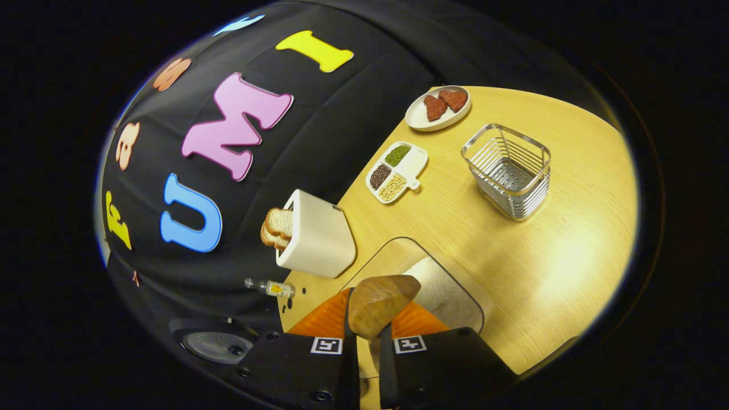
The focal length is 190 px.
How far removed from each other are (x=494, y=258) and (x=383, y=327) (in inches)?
8.34

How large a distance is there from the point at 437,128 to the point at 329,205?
0.370 meters

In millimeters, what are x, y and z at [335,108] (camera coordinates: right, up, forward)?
(-105, 397, 537)

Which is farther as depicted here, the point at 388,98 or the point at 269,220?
the point at 388,98

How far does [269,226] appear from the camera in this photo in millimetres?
338

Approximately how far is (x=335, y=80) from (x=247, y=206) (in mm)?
596

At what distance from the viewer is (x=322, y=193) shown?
648 millimetres

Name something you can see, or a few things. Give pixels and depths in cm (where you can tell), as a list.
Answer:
- clear rice container [441,285]
- toaster [316,236]: 35.8 cm
- table [569,239]
- chopstick holder [510,171]: 20.7 cm

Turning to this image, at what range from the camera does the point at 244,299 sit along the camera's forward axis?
0.657m

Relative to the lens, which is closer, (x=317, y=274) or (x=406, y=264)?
(x=406, y=264)

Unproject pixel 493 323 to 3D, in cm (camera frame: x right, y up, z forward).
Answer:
(17.2, -17.5, 15.1)

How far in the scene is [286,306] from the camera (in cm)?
60.7

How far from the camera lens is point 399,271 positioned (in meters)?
0.313

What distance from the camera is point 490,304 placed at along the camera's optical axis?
0.562ft

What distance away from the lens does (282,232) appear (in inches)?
13.66

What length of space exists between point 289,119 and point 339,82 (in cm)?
23.8

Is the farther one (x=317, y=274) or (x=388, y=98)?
(x=388, y=98)

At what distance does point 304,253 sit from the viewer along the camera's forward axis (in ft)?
1.142
